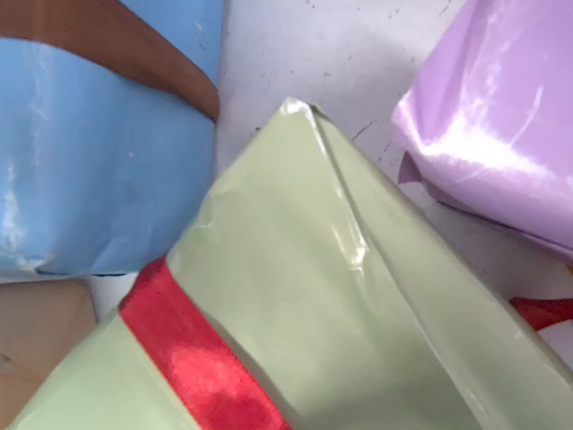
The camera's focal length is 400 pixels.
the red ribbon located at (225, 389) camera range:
4.1 inches.
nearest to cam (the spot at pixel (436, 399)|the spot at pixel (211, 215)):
The spot at pixel (436, 399).
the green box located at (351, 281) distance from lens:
3.7 inches.
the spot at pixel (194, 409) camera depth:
4.2 inches.
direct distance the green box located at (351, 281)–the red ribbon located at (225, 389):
1.6 inches.
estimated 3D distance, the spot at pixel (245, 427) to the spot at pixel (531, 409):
2.7 inches.
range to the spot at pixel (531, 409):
3.1 inches.
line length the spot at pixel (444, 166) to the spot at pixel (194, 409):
3.3 inches.
